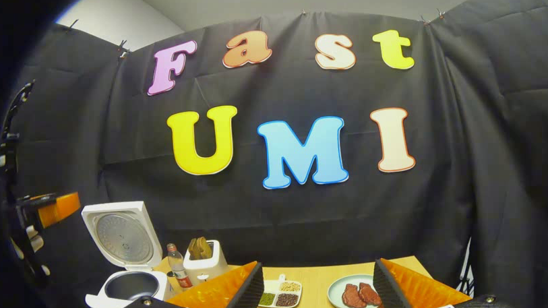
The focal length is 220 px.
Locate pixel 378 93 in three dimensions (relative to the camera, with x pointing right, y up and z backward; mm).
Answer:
(445, 317, -851)

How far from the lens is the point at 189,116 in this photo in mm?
922

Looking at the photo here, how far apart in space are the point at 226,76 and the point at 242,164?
1.518 feet

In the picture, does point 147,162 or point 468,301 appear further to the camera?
point 147,162

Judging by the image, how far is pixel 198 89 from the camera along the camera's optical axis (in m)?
0.937

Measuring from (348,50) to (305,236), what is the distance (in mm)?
992

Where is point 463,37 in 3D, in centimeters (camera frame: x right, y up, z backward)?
(89.1, 73.7, -62.6)

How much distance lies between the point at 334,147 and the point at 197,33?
102.1 centimetres

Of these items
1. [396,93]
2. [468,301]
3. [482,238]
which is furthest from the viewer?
[396,93]

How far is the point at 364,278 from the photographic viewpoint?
1.817 ft

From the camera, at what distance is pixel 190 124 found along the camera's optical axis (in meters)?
0.919

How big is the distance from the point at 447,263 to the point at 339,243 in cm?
55.6

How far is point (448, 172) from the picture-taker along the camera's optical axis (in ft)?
2.414

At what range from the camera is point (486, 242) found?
1.555 ft

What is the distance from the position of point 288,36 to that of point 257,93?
38.6 cm

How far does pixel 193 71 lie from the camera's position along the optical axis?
951 mm

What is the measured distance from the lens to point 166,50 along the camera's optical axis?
97.5cm

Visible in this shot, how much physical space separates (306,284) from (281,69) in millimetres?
974

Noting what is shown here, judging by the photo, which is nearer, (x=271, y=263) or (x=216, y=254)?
(x=216, y=254)

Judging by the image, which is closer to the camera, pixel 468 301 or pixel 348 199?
pixel 468 301

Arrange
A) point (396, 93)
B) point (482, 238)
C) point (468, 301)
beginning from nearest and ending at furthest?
point (468, 301) → point (482, 238) → point (396, 93)

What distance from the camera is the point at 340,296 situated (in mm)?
494

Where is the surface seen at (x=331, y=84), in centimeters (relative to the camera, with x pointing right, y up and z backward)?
(23.8, 34.8, -88.1)
